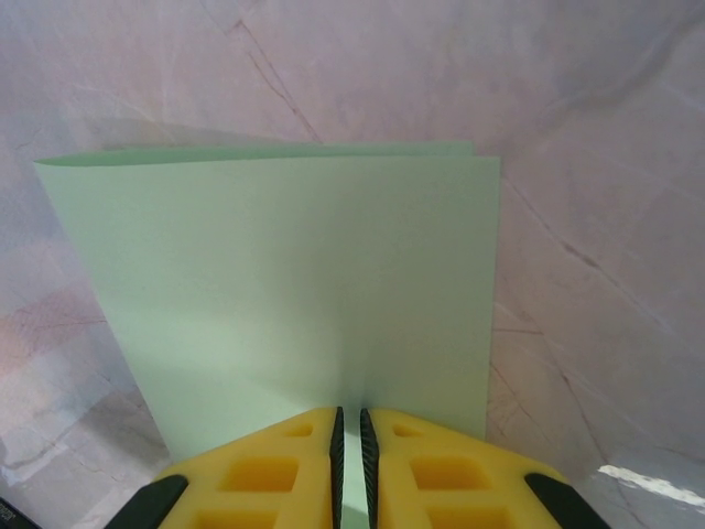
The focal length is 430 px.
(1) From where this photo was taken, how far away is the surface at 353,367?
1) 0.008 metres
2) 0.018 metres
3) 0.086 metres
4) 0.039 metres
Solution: 3
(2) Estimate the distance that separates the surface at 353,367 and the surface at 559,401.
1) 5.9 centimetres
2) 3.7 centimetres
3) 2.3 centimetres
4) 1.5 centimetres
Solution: 2
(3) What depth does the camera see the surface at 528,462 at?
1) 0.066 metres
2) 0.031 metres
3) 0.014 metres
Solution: 1
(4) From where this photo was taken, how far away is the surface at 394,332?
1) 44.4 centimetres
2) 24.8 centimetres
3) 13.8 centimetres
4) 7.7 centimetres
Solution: 4
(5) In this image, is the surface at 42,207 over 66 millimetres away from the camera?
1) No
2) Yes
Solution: 2
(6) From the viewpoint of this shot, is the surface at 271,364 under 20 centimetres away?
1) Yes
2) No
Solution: 1
